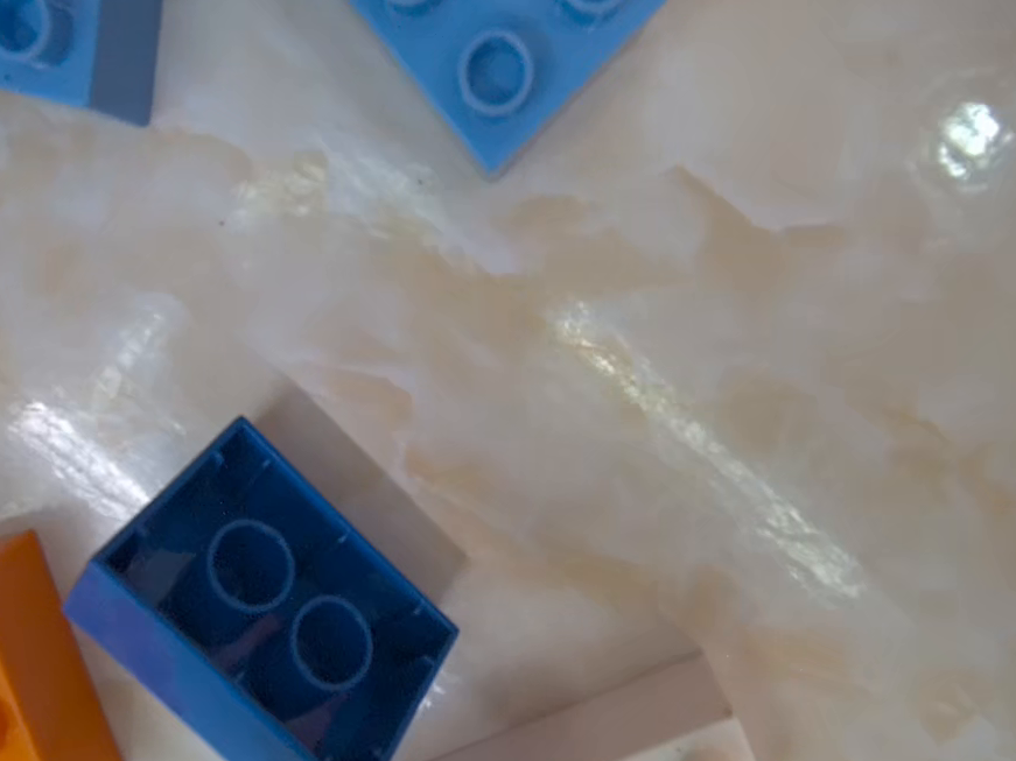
I need the width of the small blue brick seen at (236, 597). 48 mm
